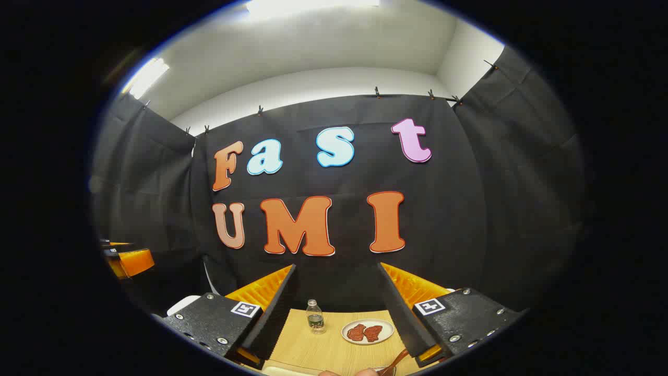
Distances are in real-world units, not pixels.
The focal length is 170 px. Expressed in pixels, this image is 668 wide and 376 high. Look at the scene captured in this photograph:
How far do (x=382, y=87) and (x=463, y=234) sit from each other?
4.683 feet

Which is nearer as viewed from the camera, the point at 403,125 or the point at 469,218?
the point at 469,218

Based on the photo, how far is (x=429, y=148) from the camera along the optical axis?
0.740 metres

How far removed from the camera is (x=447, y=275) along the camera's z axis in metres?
0.579

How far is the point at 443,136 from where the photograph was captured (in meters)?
0.744

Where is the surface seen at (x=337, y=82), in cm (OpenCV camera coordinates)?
(1.8, -111.8, 121.5)

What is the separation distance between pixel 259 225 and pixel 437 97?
4.713ft

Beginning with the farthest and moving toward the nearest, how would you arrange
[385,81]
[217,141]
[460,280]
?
[385,81] → [217,141] → [460,280]

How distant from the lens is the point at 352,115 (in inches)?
32.58

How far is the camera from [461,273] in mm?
562

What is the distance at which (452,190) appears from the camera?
26.40 inches

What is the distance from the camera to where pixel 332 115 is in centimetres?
83.7

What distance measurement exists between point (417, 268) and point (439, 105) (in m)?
1.101

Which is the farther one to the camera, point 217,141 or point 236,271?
point 217,141

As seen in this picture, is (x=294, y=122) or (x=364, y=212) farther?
(x=294, y=122)

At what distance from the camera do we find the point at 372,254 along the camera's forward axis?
664 mm

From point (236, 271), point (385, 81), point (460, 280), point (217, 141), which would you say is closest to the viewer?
point (460, 280)

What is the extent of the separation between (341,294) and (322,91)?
5.367ft

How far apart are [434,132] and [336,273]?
965 millimetres

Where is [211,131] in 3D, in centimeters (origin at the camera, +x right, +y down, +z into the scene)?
(-94.1, -50.6, 92.6)

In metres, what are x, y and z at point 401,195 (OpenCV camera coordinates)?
(0.295, 0.021, 0.703)

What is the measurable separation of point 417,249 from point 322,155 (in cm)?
66.3

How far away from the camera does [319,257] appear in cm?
68.9
